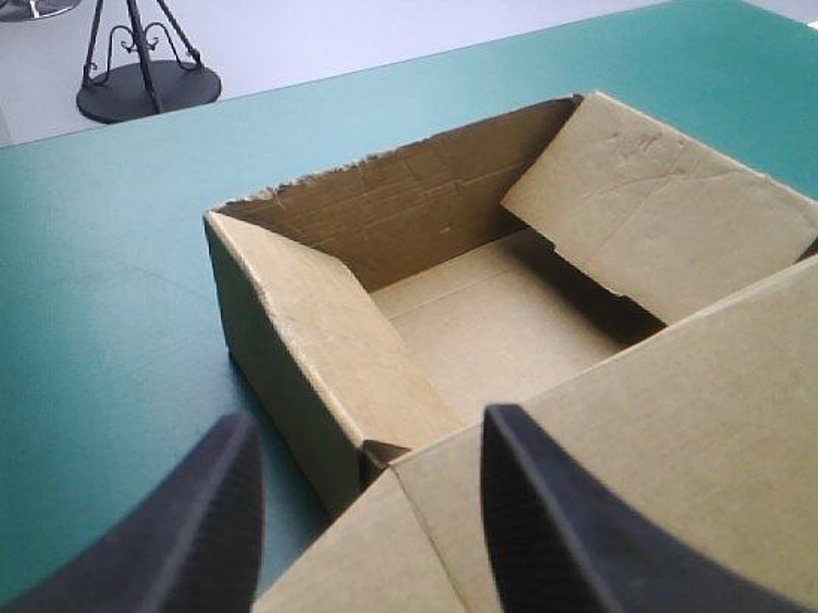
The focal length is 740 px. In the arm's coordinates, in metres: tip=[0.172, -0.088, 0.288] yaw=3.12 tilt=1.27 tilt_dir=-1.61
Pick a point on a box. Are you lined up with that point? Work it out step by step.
Box: at (415, 285)
Going straight down, the gripper lands: below the image
Gap right in the image ≈ 0.050 m
Gap up in the image ≈ 0.314 m
Image right, in the arm's axes = (cos(yaw), sin(yaw)) = (cos(3.12), sin(3.12)) = (-1.000, 0.022)
Image up, in the arm's axes = (-sin(yaw), cos(yaw)) = (-0.022, -1.000)
Move = gap right × image right + gap up × image up = 0.050 × (-1.000, 0.022) + 0.314 × (-0.022, -1.000) = (-0.057, -0.313) m
New position = tip + move = (0.172, -0.088) + (-0.057, -0.313) = (0.115, -0.401) m
Length of the move = √((-0.057)² + (-0.313)²) = 0.318 m
Lined up (within 0.02 m)? 0.318 ≥ 0.02, so no
